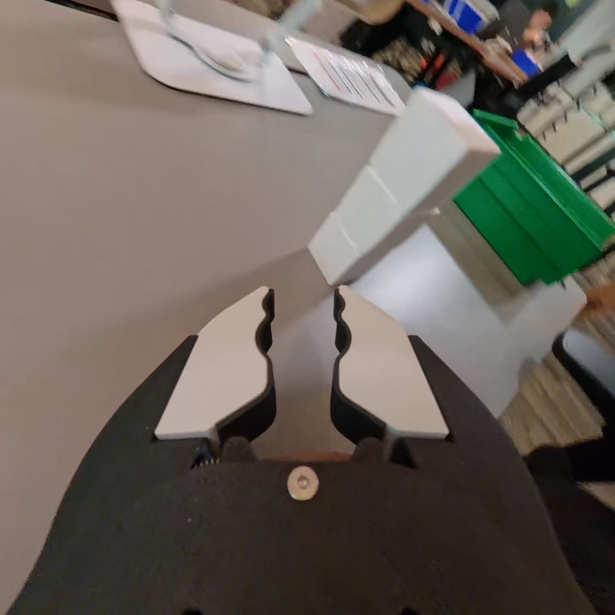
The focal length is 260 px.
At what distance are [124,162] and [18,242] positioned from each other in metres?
0.103

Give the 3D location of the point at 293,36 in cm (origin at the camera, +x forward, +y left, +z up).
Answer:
(50.9, 2.7, 53.4)

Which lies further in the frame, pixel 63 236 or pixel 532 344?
pixel 532 344

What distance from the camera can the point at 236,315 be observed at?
103 millimetres

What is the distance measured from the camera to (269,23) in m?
0.487

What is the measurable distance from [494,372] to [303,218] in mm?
280

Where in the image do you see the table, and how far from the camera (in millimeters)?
(133,199), 206 millimeters

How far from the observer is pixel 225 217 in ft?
0.776

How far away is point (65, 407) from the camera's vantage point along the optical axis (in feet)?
0.444

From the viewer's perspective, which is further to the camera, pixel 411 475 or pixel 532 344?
pixel 532 344

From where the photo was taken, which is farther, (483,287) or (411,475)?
(483,287)

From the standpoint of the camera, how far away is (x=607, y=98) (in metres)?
3.934

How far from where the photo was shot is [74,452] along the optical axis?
0.130 meters

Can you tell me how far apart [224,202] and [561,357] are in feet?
1.378

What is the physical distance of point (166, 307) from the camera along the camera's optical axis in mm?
180

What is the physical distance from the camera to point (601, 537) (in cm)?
23.6

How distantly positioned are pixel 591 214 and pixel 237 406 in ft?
2.330

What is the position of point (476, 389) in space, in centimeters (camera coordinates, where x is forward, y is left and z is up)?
(27.3, -17.9, -8.6)
